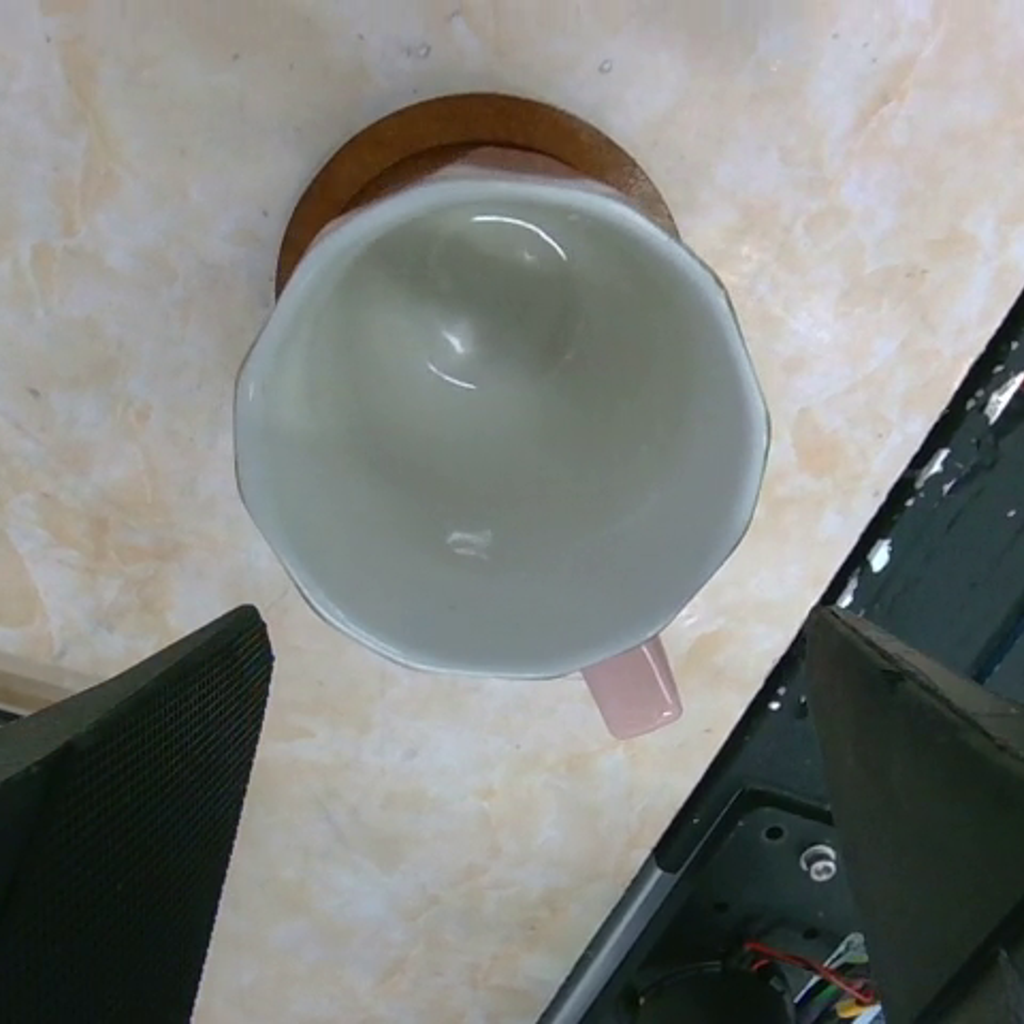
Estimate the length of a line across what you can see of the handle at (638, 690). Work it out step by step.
Real size ≈ 2.6 cm
Edge pixels: (599, 708), (671, 676)
Apparent size = sqrt((671 - 599)^2 + (708 - 676)^2) = 79 px
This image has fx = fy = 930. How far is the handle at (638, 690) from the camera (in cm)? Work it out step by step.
Distance from the camera = focal length * real size / apparent size = 930 * 2.6 / 79 = 30.6 cm
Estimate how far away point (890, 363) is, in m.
0.27
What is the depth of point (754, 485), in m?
0.15
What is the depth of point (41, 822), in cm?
7.9
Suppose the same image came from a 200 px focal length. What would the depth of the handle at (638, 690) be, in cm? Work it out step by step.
Distance from the camera = focal length * real size / apparent size = 200 * 2.6 / 79 = 6.6 cm
